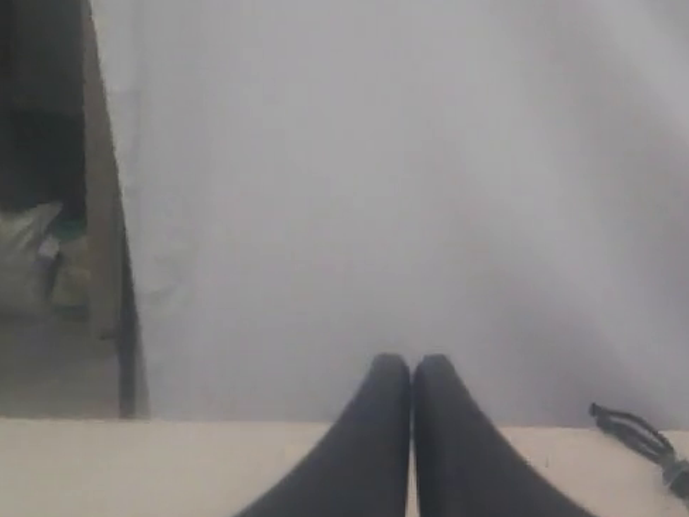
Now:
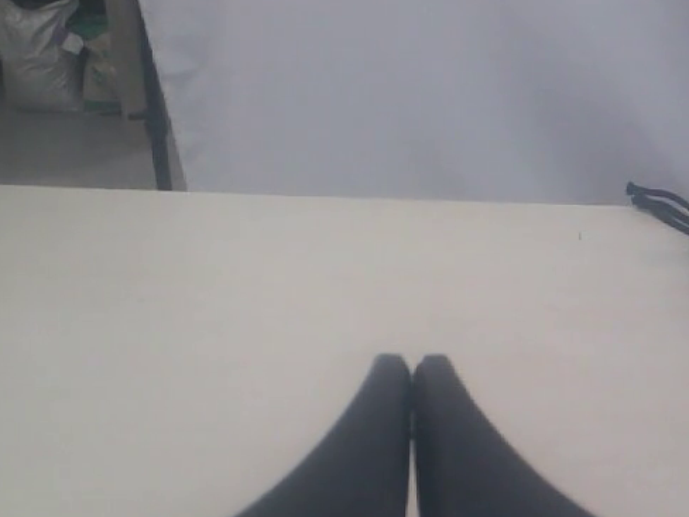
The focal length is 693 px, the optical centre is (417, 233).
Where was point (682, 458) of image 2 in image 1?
out of view
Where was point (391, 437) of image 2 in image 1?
on the gripper
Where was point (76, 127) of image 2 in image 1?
[43, 337]
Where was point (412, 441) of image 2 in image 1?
on the gripper
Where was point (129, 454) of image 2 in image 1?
out of view
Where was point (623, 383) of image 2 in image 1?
out of view
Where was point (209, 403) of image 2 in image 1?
out of view
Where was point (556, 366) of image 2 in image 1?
out of view
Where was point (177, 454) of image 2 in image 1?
out of view
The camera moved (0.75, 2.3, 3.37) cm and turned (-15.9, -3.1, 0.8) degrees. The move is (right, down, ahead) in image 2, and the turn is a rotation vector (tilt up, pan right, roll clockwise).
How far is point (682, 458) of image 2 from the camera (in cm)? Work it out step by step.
Match in image 1: out of view, so can't triangulate
Estimated depth: about 40.2 cm
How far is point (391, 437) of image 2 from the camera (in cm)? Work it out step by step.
Match in image 1: it moves with the camera, so can't triangulate
Estimated depth: about 8.7 cm
